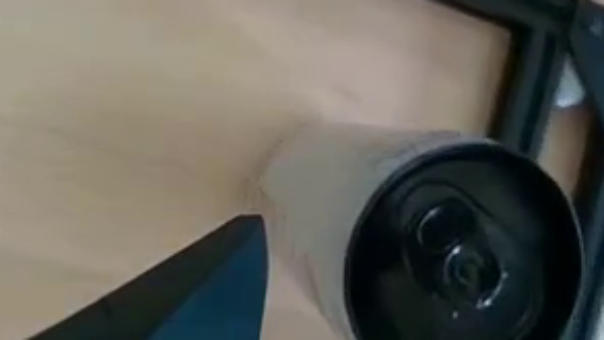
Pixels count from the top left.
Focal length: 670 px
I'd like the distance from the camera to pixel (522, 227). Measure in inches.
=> Approx. 5.7 in
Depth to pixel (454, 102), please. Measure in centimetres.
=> Approx. 29.9 cm
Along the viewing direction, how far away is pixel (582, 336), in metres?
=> Approx. 0.299 m
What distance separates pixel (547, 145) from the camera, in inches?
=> Approx. 11.8 in
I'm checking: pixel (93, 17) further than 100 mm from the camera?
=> Yes
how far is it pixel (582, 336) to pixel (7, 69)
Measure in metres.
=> Approx. 0.268 m
